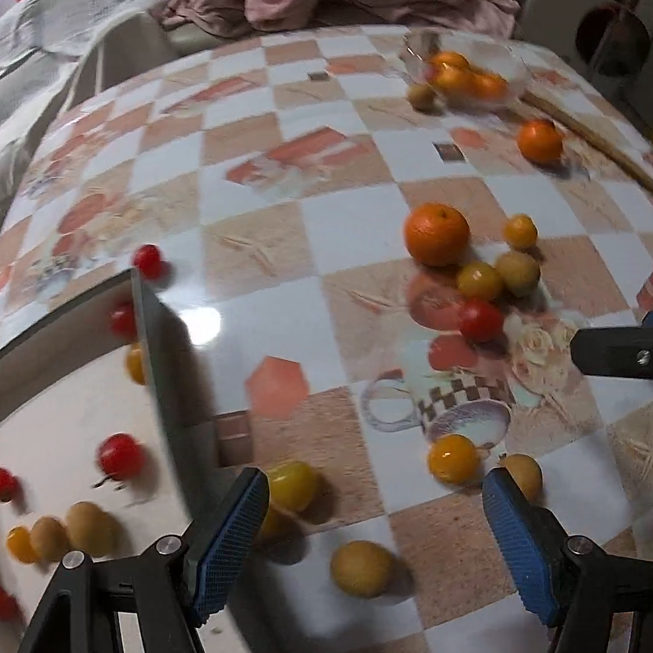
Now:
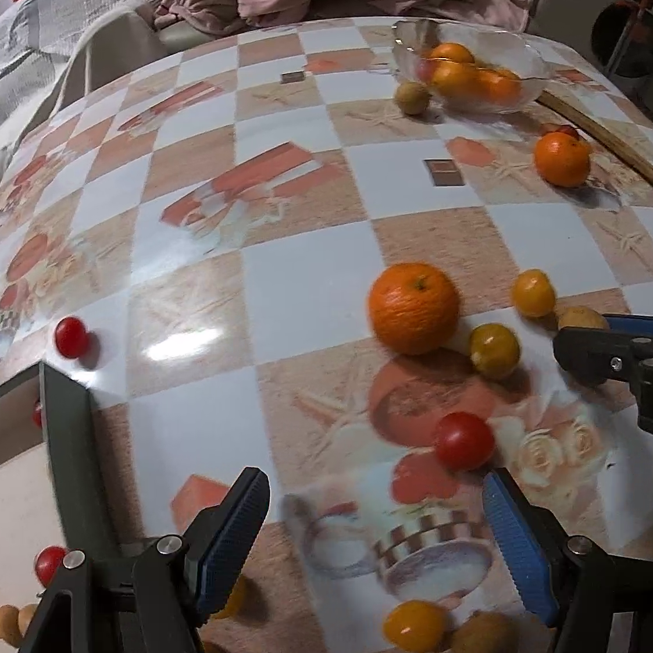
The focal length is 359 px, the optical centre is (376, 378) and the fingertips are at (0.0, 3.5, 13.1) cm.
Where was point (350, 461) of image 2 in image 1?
[396, 340]
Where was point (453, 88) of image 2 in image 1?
[452, 88]
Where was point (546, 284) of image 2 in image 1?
[530, 223]
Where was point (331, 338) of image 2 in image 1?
[375, 257]
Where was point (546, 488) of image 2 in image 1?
[544, 365]
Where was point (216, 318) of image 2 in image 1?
[282, 245]
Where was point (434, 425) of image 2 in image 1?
[457, 315]
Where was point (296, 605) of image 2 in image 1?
[356, 458]
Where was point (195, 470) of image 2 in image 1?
[269, 353]
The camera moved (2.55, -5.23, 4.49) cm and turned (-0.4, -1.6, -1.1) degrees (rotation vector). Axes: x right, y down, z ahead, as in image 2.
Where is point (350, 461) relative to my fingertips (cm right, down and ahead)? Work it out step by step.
In image 1: (396, 340)
Lens distortion: small
Without the rotation = (396, 340) rotated by (0.4, 1.6, 1.1) degrees = (407, 338)
Parallax in y = 338 - 461 = -123 px
Pixels from centre = 338 - 378 = -40 px
Depth = (focal length * move down - pixels from centre * move ahead) / parallax = (359 * (-5.23) - (-40) * 4.49) / (-123) = (-1877.57 - (-179.6)) / (-123) = -1697.97 / (-123) = 13.8 cm
Right of the camera = (x - centre x) * depth / focal length = (350 - 376) * 13.8 / 359 = -1.0 cm
Down from the camera = (y - centre y) * depth / focal length = (461 - 378) * 13.8 / 359 = 3.2 cm
Offset = (right, down, depth) - fingertips = (-1.0, 3.2, 13.8) - (0.0, 3.5, 13.1) = (-1.0, -0.3, 0.7) cm
If I closed now, would that point be between the fingertips? maybe
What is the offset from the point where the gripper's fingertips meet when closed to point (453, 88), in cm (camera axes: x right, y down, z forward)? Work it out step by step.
In image 1: (452, 88)
Lens distortion: too large to triangulate
Depth by eye: about 18.5 cm
Right of the camera: about 5.3 cm
Down from the camera: about -20.2 cm
Offset = (right, down, depth) - fingertips = (5.3, -20.2, 18.5) - (0.0, 3.5, 13.1) = (5.3, -23.7, 5.4) cm
If I closed now, would that point be between the fingertips? no
